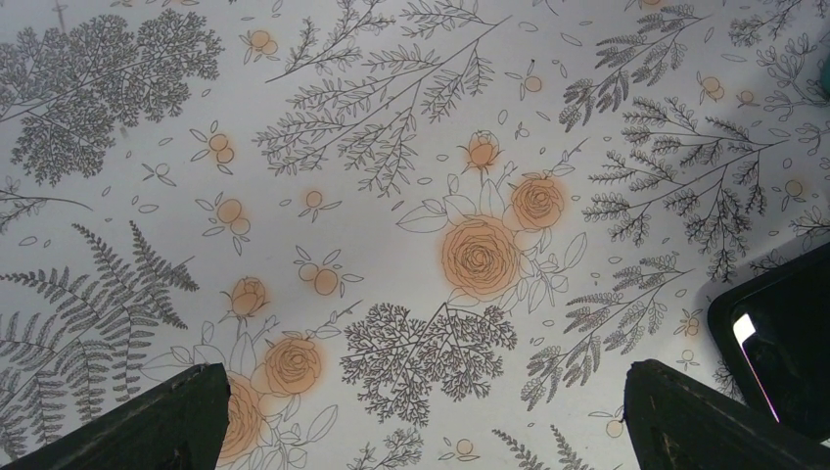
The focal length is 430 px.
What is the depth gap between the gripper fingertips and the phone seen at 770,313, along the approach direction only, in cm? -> Close to 10.2 centimeters.
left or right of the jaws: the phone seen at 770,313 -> Right, as far as I can tell.
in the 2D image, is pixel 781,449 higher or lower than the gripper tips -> In the 2D image, pixel 781,449 appears lower than the gripper tips.
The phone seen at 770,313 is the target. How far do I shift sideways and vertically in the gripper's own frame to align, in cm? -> Go 17.3 centimeters to the right and 5.2 centimeters down.
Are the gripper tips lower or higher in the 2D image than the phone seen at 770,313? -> In the 2D image, the gripper tips appear lower than the phone seen at 770,313.
